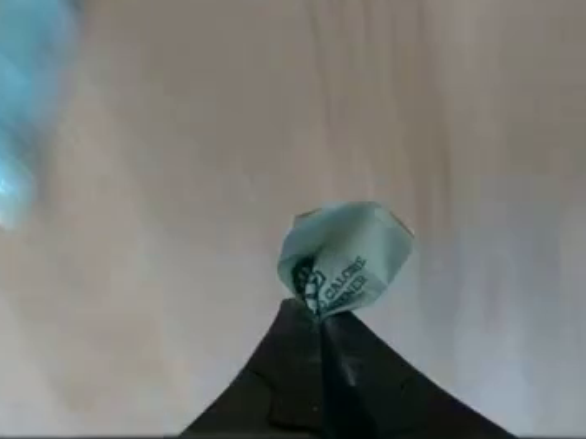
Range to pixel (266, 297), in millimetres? 131 mm
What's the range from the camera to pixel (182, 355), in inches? 5.5 in
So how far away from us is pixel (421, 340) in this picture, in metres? 0.130 m
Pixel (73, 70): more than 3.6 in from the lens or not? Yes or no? yes
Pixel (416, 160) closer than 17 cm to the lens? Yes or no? yes
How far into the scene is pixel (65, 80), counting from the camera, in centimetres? 11.6 cm
